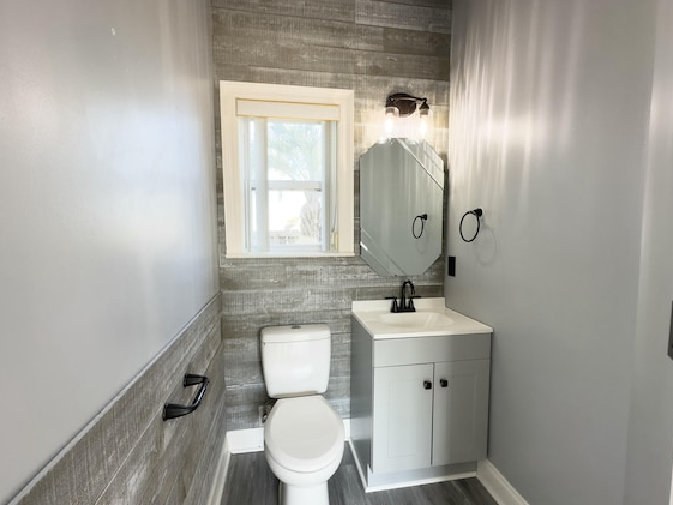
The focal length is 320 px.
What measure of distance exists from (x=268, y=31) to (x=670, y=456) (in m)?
2.38

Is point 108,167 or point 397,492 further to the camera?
point 397,492

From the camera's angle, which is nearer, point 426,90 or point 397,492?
point 397,492

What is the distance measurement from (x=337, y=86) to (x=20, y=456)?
1.98 metres

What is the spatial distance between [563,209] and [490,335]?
739mm

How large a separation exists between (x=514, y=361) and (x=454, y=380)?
31 centimetres

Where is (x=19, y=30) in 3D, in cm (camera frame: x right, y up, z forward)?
(-47, 33, 47)

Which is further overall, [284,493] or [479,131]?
[479,131]

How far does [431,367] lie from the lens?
5.35 feet

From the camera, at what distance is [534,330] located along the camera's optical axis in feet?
4.56

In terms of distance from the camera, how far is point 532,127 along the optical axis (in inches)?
53.9

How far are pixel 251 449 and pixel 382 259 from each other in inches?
55.9

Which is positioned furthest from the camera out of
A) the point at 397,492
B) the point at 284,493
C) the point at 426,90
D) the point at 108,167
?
the point at 426,90

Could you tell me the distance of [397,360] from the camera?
1595mm

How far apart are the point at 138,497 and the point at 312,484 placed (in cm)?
72

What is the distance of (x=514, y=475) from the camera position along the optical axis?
1.52m

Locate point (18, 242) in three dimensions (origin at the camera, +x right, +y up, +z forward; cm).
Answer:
(-46, 1, 45)

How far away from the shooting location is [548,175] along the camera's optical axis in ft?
4.26

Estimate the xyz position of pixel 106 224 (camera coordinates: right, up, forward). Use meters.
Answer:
(-0.50, 0.06, 0.67)

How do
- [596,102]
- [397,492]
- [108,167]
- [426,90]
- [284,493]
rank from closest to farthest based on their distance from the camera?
[108,167]
[596,102]
[284,493]
[397,492]
[426,90]

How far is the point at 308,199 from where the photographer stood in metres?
2.03

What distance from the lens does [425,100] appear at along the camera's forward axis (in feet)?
6.32

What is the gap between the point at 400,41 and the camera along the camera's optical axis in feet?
6.34
